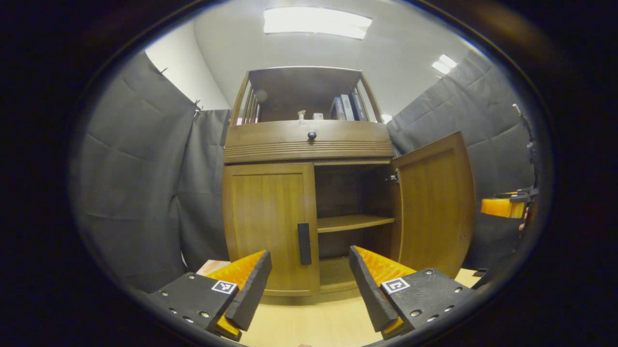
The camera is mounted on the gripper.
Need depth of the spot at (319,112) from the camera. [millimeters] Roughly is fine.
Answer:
966
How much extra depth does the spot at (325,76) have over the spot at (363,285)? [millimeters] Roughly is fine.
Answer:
619
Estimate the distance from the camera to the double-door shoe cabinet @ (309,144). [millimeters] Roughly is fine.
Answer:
497
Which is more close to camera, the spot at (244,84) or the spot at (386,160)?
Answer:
spot at (386,160)
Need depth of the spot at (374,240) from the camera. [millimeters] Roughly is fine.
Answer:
633
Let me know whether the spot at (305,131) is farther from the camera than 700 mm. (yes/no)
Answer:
no
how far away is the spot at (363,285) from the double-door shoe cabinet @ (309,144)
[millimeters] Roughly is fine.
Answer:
466
